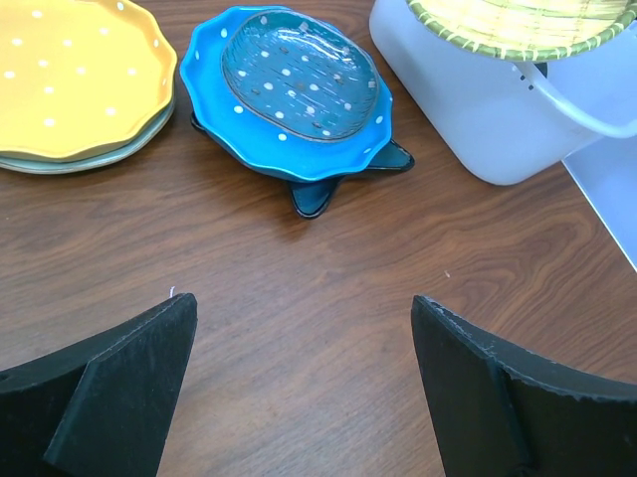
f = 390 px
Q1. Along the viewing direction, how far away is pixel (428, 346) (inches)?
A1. 5.0 inches.

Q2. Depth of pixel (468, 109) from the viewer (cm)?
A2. 41.4 centimeters.

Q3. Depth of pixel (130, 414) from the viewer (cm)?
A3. 9.7 centimeters.

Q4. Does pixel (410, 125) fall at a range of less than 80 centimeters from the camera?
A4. Yes.

